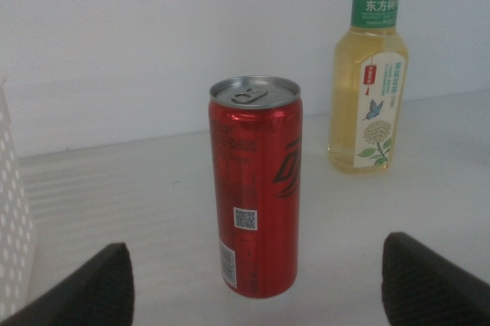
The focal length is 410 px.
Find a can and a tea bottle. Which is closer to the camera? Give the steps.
Can: at (254, 189), depth ≈ 23.2 cm
Tea bottle: at (369, 91), depth ≈ 38.7 cm
Depths: 23.2 < 38.7
Closer: can
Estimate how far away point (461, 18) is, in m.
0.568
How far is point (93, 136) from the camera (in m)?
0.513
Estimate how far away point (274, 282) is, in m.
0.279
